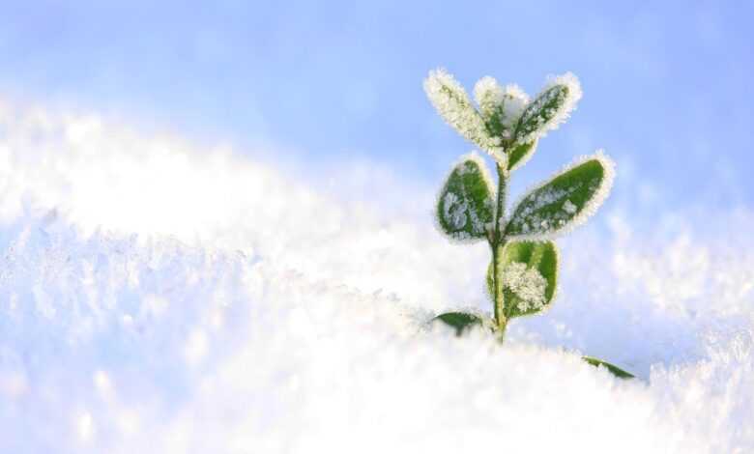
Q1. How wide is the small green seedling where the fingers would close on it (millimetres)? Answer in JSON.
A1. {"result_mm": 32}

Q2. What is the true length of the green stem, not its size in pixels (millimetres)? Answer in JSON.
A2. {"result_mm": 32}

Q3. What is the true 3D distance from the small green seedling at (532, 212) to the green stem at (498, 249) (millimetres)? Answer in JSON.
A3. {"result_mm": 10}

